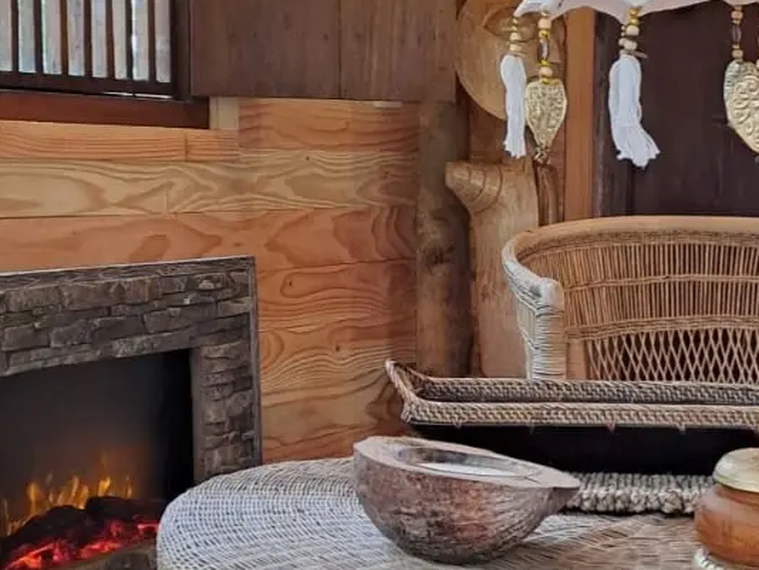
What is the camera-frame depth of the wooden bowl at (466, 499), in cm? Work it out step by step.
Edges: (353, 448), (578, 492)
Physical size parallel to the image plane ≈ 20.7 cm
Size in the image = √((578 − 353)² + (492 − 448)²) = 229 px
Focal length ≈ 1130 px
Distance = focal length × physical size ÷ size in the image = 1130 × 20.7 ÷ 229 = 102.1 cm
